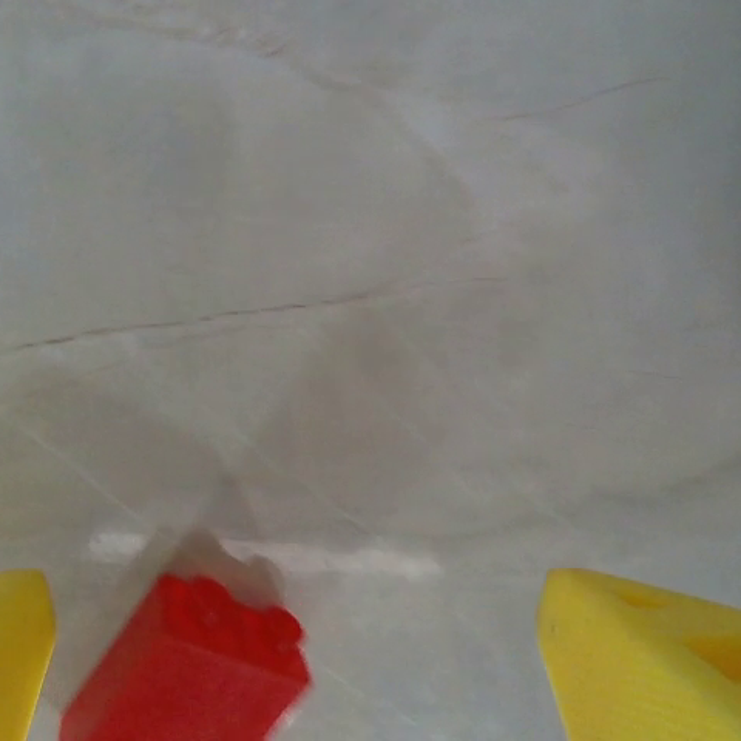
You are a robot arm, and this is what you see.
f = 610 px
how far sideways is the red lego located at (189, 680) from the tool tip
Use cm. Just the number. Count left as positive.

+1.8

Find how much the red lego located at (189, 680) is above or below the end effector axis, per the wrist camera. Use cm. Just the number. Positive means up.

-2.1

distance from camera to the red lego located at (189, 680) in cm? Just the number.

10.4

